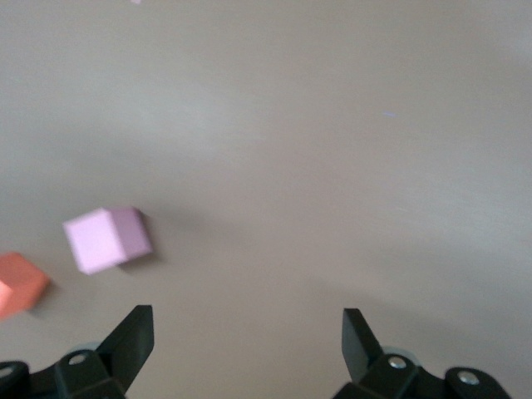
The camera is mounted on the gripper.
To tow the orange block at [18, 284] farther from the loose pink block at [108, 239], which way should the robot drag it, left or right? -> left
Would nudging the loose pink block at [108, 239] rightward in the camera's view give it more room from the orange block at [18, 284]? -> yes
